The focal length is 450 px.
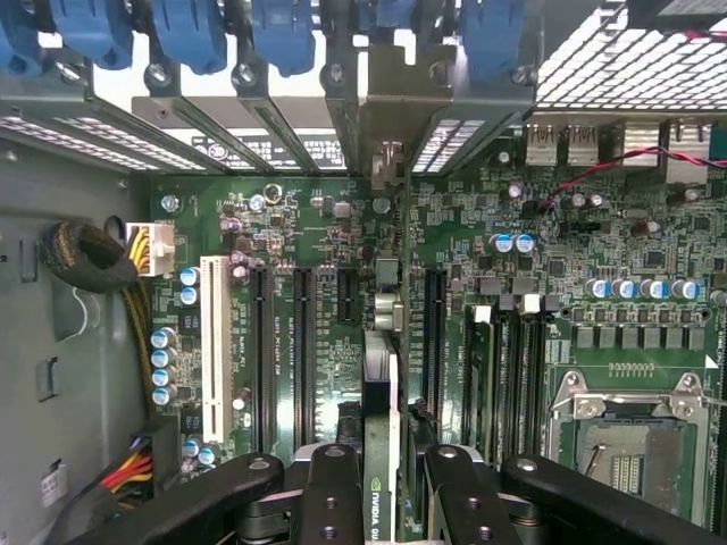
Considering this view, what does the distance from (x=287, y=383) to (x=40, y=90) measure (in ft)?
0.499

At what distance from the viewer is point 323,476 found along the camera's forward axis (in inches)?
3.75

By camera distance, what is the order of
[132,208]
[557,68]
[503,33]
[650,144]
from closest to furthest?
[503,33], [557,68], [650,144], [132,208]

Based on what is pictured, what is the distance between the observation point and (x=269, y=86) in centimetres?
10.3

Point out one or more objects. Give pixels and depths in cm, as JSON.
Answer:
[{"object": "motherboard", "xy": [341, 226], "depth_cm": 21.1}]

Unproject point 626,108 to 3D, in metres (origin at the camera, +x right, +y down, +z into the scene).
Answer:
(0.099, -0.064, 0.167)

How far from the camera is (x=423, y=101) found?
0.104 meters

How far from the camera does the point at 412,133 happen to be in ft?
0.430

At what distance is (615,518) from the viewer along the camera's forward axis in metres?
0.079

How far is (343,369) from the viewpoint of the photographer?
0.215 meters

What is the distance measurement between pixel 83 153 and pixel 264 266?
85 millimetres

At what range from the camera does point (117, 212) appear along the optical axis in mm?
198

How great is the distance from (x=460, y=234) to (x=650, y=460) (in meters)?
0.143

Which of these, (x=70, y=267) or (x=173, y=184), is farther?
(x=173, y=184)

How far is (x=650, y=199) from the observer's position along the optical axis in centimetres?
20.7

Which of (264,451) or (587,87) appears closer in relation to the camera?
(587,87)

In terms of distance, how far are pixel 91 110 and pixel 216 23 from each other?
0.044 metres

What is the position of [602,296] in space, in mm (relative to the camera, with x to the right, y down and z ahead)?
(110, 9, 204)
